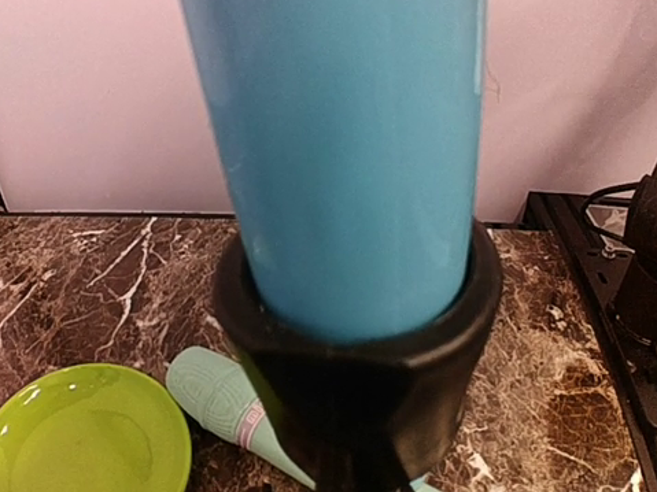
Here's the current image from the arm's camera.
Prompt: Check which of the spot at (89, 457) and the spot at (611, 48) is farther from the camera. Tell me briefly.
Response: The spot at (611, 48) is the more distant one.

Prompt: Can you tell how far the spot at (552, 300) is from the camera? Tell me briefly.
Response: Roughly 36.0 centimeters from the viewpoint.

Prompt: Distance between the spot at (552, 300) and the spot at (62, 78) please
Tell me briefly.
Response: About 56.6 centimeters.

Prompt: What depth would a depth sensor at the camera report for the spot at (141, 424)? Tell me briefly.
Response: That's 26.2 centimeters.

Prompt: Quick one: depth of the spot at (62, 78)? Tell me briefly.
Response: Roughly 47.1 centimeters.

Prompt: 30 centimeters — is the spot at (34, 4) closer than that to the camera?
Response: No.

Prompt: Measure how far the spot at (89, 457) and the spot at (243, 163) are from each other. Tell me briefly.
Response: They're about 27.6 centimeters apart.

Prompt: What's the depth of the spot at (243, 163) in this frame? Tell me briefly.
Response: Looks like 4.7 centimeters.

